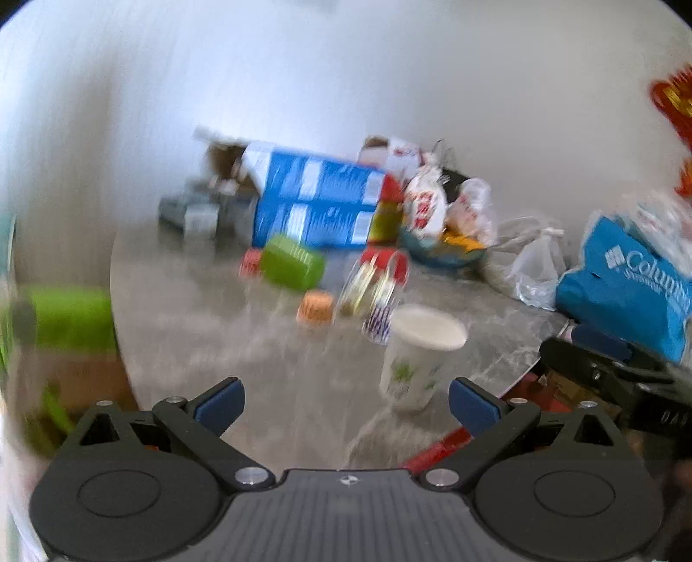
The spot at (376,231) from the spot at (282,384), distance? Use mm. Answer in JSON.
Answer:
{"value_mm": 641}
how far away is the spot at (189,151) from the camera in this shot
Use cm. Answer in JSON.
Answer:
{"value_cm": 66.3}
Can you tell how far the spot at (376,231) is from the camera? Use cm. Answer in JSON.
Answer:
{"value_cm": 85.2}
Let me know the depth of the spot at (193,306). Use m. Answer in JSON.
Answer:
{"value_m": 0.381}
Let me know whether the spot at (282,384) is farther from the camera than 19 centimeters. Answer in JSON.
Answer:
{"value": true}
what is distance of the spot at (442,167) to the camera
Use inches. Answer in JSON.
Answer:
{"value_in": 42.5}
